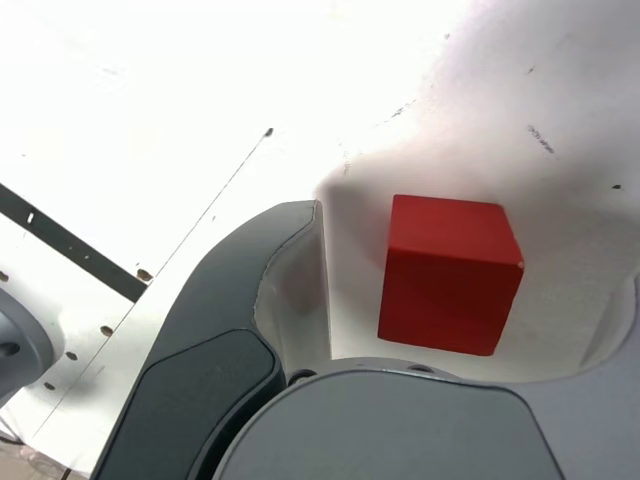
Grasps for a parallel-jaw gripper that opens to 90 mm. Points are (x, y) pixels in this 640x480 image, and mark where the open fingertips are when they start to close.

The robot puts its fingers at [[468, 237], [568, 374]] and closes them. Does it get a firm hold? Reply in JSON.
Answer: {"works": false, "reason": "finger_hits_object"}

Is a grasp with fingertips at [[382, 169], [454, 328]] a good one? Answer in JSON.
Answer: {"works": true}

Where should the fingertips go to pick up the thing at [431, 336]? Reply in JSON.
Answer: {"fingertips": [[373, 306], [518, 177]]}

